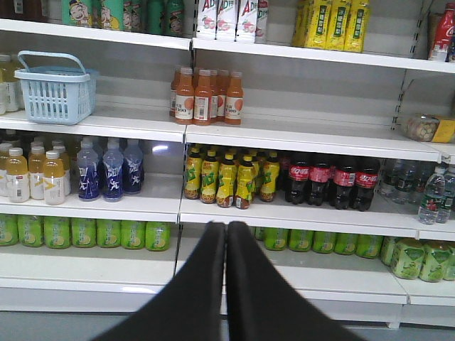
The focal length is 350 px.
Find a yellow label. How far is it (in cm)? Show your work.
Pixel: (337, 13)
Endpoints: (329, 23), (346, 26)
Span in pixels = √((346 − 329)² + (26 − 23)²) = 17 px
Actual span ≈ 5.6 cm
Depth = focal length × actual span ÷ span in pixels = 350 × 5.6 ÷ 17 = 115.3 cm
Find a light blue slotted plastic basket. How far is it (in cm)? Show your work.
Pixel: (59, 92)
Endpoints: (21, 85), (95, 91)
Span in pixels = √((95 − 21)² + (91 − 85)²) = 74 px
Actual span ≈ 24.3 cm
Depth = focal length × actual span ÷ span in pixels = 350 × 24.3 ÷ 74 = 114.9 cm
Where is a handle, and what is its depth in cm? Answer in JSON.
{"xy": [21, 53], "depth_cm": 103.0}
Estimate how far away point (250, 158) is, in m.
1.282
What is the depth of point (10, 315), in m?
1.259
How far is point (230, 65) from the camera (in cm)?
144.3
